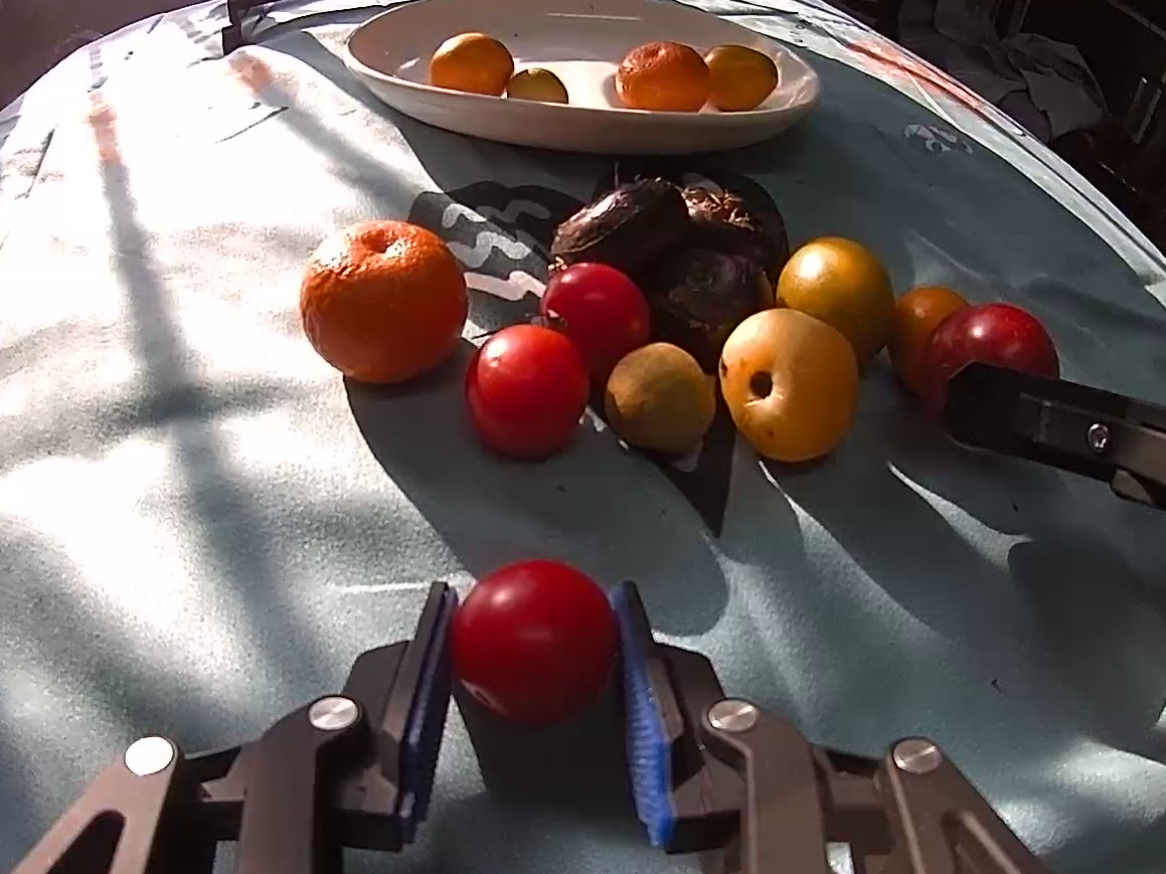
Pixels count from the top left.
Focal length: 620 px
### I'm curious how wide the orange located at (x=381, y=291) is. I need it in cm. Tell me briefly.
About 4.4 cm.

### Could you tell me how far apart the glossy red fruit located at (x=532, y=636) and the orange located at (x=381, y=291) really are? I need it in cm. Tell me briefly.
roughly 9.0 cm

